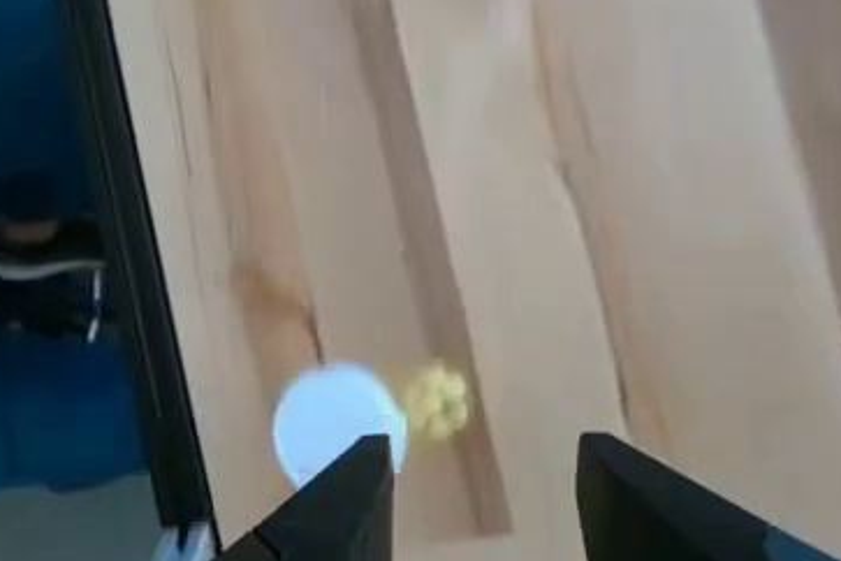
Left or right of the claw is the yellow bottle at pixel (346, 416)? Left.
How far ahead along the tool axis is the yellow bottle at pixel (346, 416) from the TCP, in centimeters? Approximately 4.0 centimeters.
